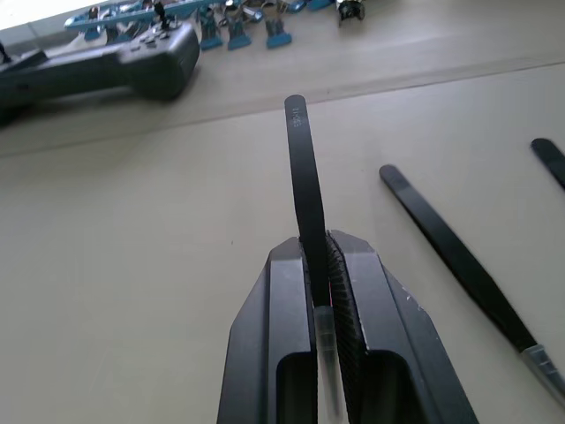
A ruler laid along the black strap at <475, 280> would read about 8.5 cm.
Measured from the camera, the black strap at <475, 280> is 11.6 cm away.
